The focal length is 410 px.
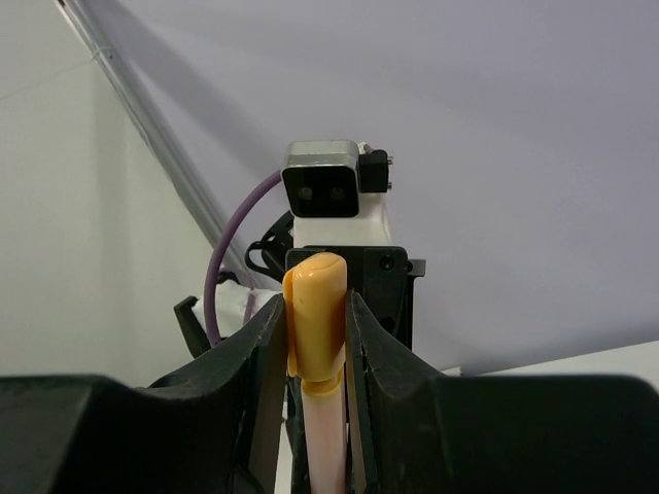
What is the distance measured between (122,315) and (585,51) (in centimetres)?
108.8

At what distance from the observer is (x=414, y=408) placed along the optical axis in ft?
0.135

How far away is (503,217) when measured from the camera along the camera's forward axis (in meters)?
0.609

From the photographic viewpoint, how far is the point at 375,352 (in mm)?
90

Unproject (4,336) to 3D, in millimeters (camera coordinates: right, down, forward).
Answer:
(-858, 226, 1056)

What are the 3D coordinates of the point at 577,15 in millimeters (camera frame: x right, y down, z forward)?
(290, -277, 475)

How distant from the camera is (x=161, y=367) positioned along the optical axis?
1.124 meters

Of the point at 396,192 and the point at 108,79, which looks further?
the point at 108,79

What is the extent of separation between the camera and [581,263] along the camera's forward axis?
592 mm

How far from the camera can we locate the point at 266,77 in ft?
2.196

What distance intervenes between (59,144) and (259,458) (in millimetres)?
959

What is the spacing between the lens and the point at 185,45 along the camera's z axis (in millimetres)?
708

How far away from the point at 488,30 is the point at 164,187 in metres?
0.678

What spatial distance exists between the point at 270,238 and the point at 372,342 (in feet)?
0.754

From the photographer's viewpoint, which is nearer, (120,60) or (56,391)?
(56,391)

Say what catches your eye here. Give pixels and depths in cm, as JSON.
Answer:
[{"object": "orange cap", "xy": [316, 298], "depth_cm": 13.2}]

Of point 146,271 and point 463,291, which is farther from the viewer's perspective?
point 146,271

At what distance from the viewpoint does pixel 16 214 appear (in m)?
0.900
